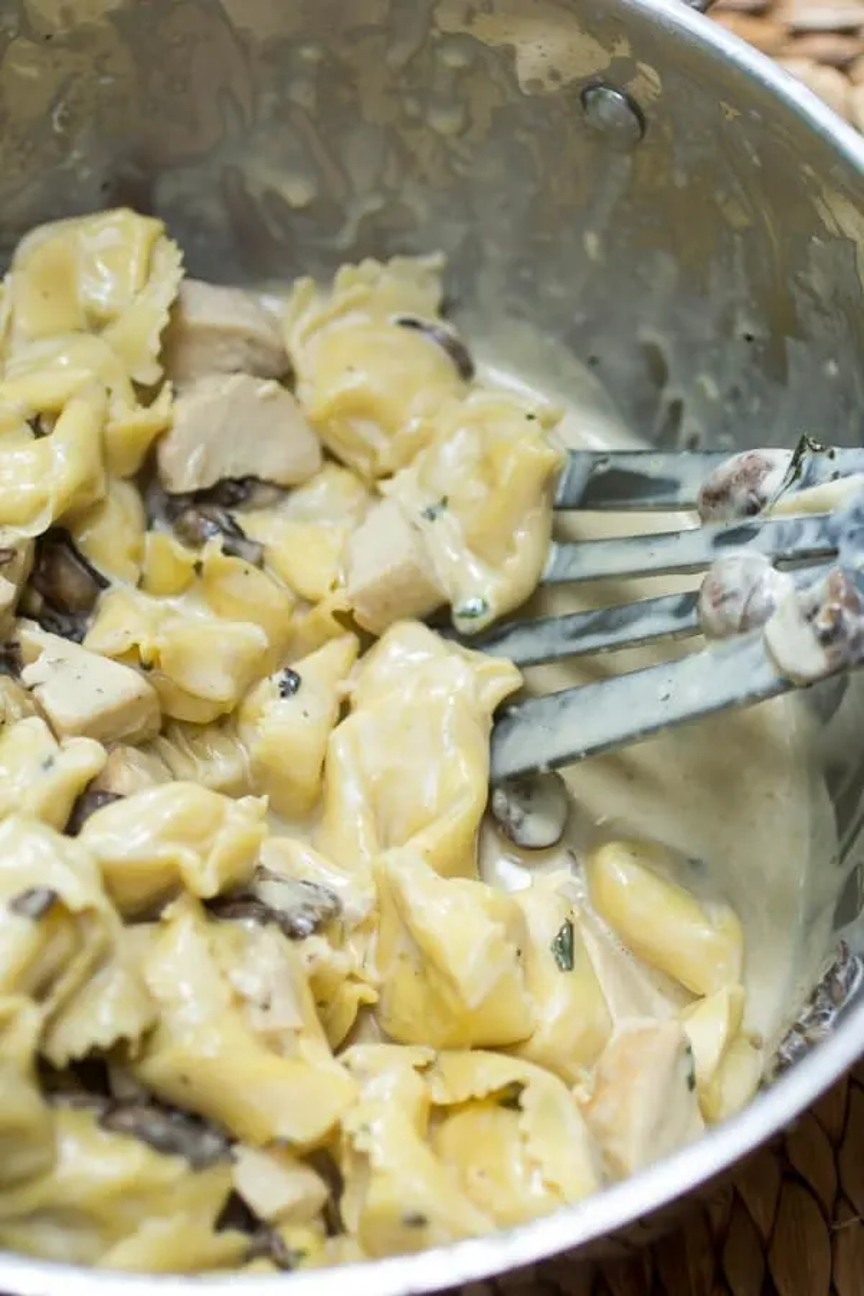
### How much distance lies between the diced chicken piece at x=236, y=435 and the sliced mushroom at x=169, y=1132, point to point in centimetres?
approx. 14.2 centimetres

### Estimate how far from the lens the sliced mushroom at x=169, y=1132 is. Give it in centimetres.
approx. 32.2 centimetres

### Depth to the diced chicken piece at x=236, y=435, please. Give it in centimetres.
approx. 41.6 centimetres

